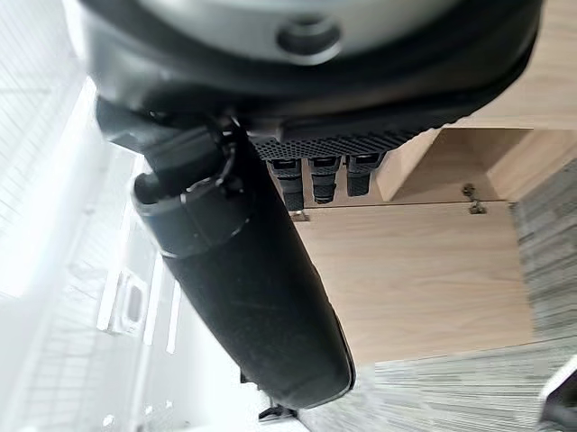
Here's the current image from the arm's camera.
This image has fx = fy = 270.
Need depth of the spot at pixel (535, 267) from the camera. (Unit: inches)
About 30.5in.

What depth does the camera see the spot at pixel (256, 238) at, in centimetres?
About 7.3cm.

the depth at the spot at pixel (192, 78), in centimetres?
About 5.6cm.

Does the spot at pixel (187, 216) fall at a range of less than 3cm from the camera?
Nope.

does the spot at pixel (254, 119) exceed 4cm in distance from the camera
Yep.

